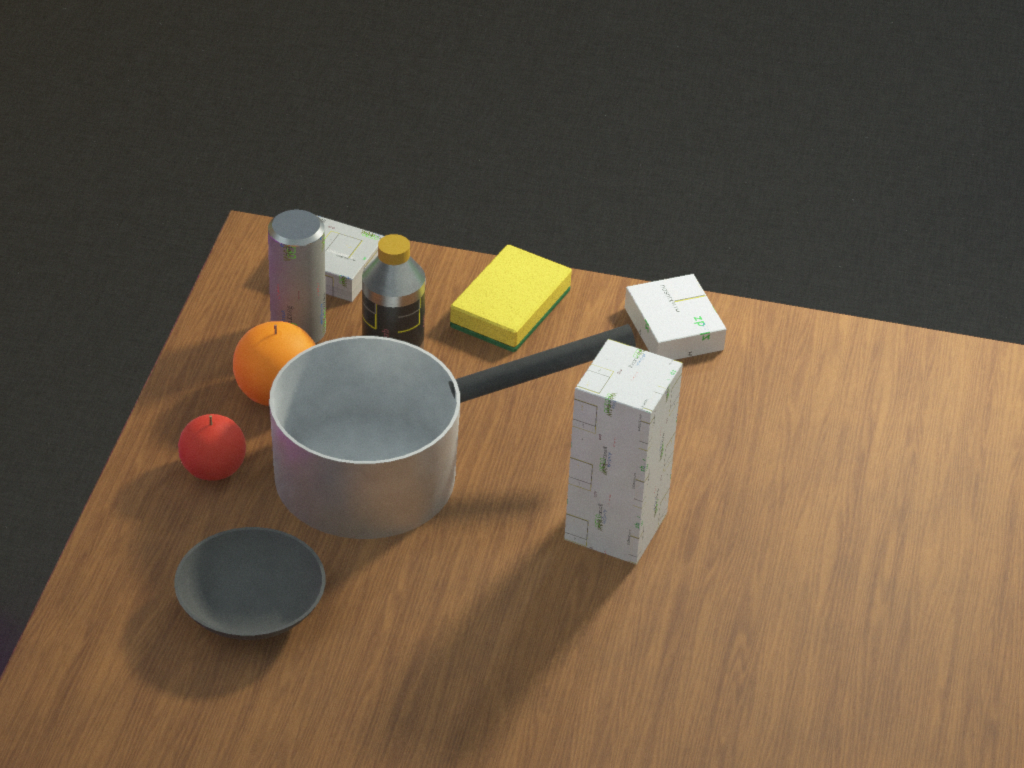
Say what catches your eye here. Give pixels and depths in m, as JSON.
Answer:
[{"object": "sponge", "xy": [510, 298], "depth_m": 2.644}, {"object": "pot", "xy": [384, 421], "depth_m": 2.541}]

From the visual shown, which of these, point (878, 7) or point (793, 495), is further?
point (878, 7)

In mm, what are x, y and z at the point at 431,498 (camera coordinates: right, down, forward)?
(-72, 102, 2434)

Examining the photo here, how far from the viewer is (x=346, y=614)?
236.1 centimetres

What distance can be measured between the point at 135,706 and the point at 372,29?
2.09m

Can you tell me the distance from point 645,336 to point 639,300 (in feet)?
0.12

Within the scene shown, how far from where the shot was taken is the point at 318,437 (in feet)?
8.27

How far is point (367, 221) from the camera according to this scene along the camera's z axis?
384.3cm

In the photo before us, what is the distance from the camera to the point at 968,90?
413.4 cm

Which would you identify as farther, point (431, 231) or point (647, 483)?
point (431, 231)

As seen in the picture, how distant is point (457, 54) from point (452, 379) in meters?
1.78

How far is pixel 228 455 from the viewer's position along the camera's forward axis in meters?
2.45

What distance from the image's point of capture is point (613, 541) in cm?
241.2

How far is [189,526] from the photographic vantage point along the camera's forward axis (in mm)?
2434

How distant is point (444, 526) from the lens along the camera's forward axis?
244.6 cm

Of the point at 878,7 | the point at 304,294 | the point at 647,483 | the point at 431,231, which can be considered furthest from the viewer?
the point at 878,7

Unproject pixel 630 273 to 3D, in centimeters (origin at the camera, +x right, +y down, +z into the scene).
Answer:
(16.4, -15.3, 377.8)

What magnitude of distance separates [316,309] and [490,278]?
183 millimetres
